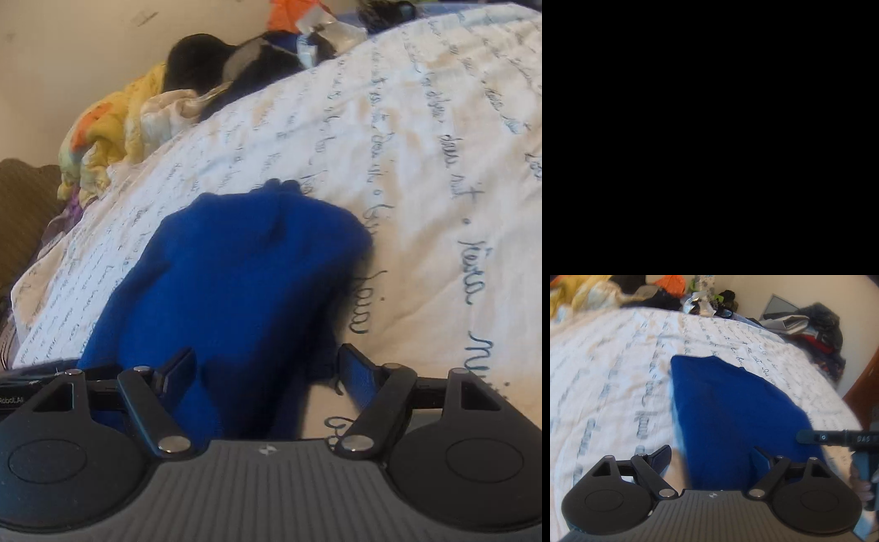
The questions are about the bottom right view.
The spot at (651, 377) or the spot at (763, 347), farther from camera? the spot at (763, 347)
Give me the depth of the spot at (821, 418). 0.319 m
distance camera the white bedspread at (612, 374) 0.196 m
Please give distance of the spot at (783, 321) from the white bedspread at (612, 374). 1.676 m
The spot at (763, 347) to the spot at (651, 377), how far? 0.459 m
